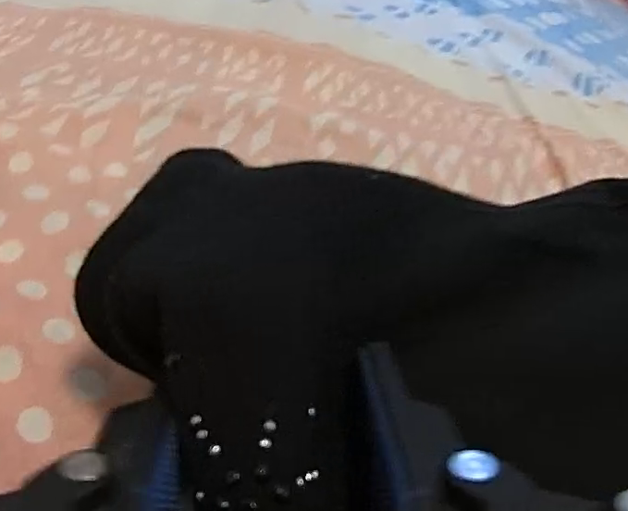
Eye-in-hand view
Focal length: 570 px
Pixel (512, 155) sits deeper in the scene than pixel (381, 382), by 0.210 m.
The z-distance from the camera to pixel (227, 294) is 0.115 m.
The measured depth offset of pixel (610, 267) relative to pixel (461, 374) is 0.043 m.
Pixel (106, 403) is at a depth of 0.136 m.
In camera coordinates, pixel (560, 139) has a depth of 0.350 m.
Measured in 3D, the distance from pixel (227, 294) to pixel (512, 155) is 0.247 m.
